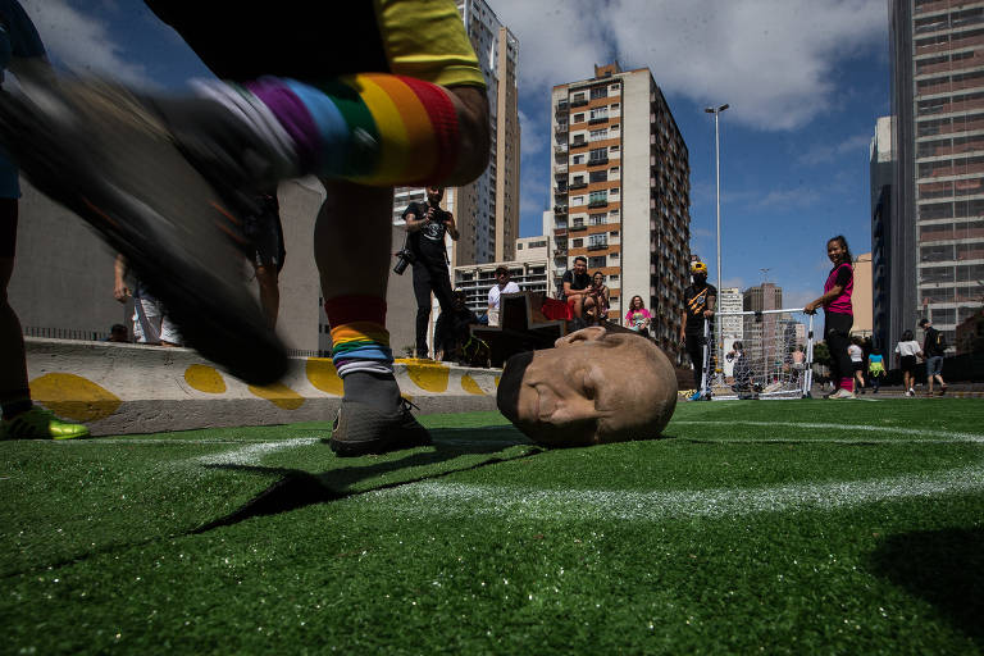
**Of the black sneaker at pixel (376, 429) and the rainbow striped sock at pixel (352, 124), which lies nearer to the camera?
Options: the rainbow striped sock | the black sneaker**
the rainbow striped sock

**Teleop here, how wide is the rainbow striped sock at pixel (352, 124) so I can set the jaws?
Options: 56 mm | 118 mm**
118 mm

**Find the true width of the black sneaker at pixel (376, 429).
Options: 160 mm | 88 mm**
88 mm

